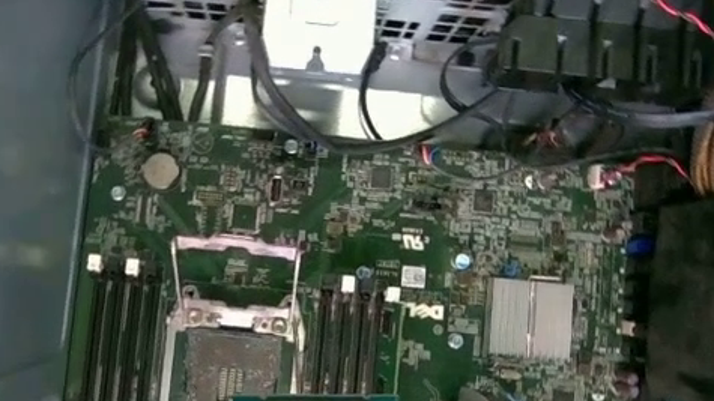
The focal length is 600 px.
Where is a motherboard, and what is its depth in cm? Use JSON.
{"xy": [256, 262], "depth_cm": 33.2}
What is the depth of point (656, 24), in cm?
26.5
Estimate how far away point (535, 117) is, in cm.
33.4
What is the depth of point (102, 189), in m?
0.336
